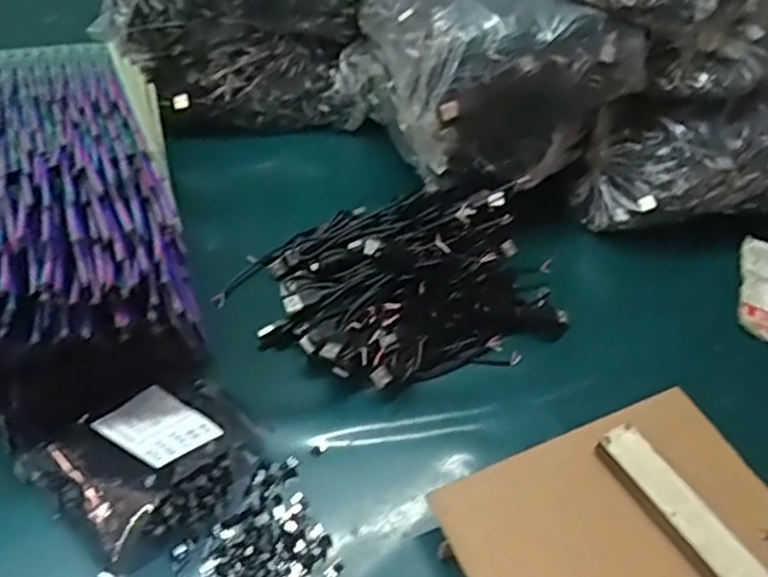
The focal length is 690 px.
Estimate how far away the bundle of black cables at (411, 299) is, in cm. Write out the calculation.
Opposite edges: (259, 344), (548, 263)
Physical size ≈ 24.4 cm
Apparent size = √((548 − 259)² + (344 − 263)²) = 300 px
Distance = focal length × physical size / apparent size = 690 × 24.4 / 300 = 56.1 cm
